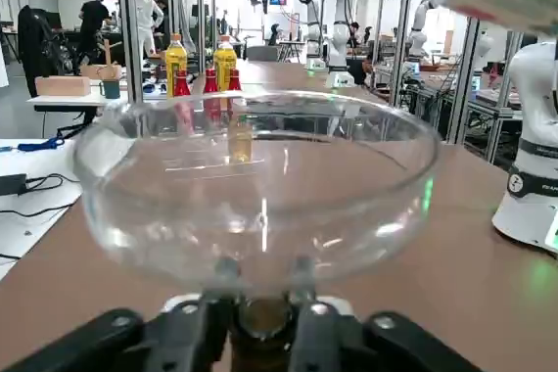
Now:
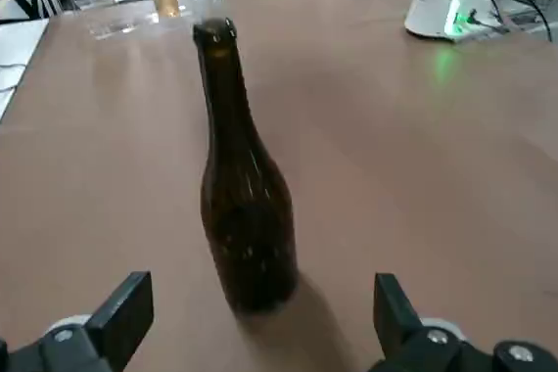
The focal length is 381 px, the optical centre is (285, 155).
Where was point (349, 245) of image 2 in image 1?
out of view
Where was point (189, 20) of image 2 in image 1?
[257, 168]
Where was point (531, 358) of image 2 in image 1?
on the gripper
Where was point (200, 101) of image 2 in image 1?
hidden
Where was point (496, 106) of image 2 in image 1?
out of view
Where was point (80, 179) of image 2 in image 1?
hidden
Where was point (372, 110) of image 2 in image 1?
[453, 338]
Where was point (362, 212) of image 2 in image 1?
out of view
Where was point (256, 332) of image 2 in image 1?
out of view
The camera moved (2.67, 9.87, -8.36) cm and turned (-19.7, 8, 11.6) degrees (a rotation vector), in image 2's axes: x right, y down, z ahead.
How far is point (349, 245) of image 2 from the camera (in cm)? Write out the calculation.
Same point in image 1: out of view, so can't triangulate
Estimated depth ≈ 46.3 cm
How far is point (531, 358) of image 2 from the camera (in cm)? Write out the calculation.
Same point in image 1: it moves with the camera, so can't triangulate
Estimated depth ≈ 8.6 cm
